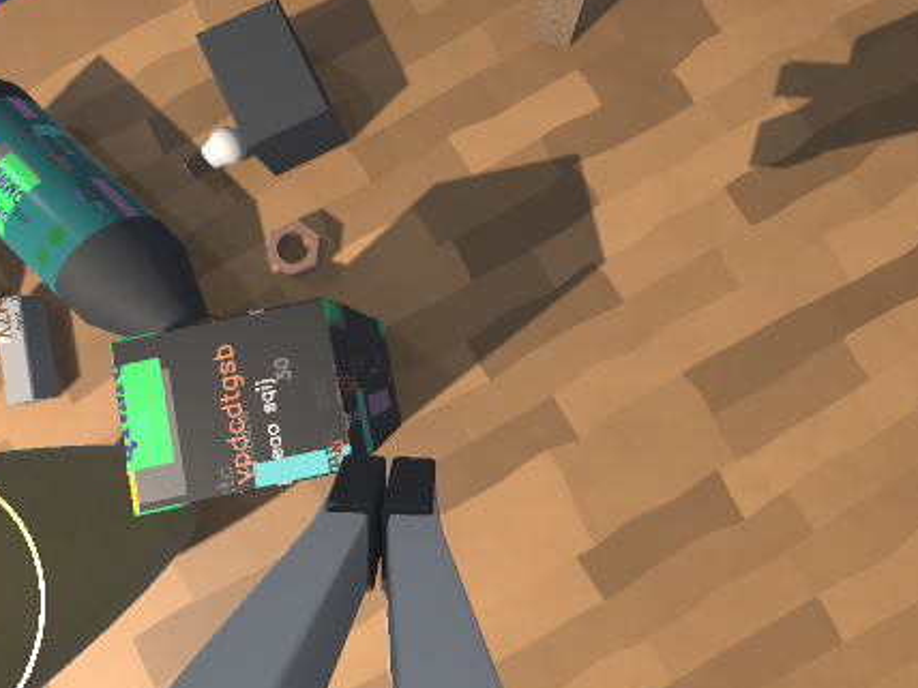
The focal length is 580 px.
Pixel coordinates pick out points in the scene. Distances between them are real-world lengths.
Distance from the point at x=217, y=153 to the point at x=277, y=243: 2 in
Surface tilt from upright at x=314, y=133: 0 deg
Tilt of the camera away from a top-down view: 2 deg
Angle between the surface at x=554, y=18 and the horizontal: 90 deg
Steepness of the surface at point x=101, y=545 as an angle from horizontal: 87 deg
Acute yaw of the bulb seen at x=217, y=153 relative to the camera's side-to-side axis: 34 deg
